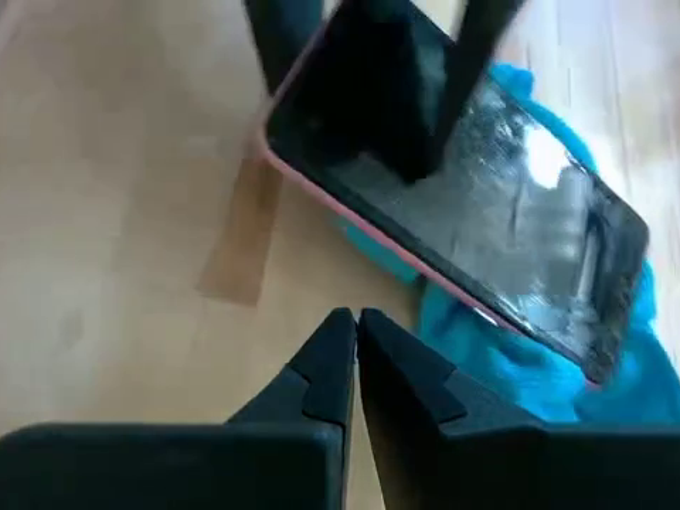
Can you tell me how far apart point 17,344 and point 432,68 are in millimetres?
128

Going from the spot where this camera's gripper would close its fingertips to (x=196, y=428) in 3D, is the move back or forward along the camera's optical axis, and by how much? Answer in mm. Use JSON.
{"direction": "back", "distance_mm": 73}

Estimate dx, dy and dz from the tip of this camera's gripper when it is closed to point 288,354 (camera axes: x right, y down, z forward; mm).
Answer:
(-22, 11, 31)

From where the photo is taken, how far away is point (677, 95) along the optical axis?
29.3cm

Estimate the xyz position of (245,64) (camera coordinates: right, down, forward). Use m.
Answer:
(-0.033, -0.067, 0.162)

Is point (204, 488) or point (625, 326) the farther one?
point (625, 326)

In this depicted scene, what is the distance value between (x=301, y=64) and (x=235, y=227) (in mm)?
54

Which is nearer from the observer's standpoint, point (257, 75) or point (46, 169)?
point (46, 169)

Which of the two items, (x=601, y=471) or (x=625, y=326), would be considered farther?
(x=625, y=326)

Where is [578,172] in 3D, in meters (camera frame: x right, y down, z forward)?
(0.081, -0.028, 0.160)

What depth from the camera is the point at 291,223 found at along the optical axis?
0.153m

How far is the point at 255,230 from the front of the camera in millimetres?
147

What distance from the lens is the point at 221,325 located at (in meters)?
0.134

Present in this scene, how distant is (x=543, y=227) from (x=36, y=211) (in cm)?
14.8

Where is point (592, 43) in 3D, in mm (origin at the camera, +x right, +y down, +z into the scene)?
(143, -120, 267)

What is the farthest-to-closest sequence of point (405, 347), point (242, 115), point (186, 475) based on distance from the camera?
point (242, 115), point (405, 347), point (186, 475)

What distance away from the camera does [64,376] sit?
11.4 centimetres

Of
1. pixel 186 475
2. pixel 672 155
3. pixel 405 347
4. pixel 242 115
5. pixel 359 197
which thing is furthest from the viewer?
pixel 672 155

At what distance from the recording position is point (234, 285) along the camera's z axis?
13.9 cm

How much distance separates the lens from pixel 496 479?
43mm

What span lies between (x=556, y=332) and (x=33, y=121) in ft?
0.540

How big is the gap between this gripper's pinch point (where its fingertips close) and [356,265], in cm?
5.2

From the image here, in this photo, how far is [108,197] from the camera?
13.0cm

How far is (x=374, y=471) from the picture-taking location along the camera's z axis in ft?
0.468

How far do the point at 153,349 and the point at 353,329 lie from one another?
6.3 centimetres

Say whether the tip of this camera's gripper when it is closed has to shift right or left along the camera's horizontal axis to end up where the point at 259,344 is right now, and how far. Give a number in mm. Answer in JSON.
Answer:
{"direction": "left", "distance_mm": 30}
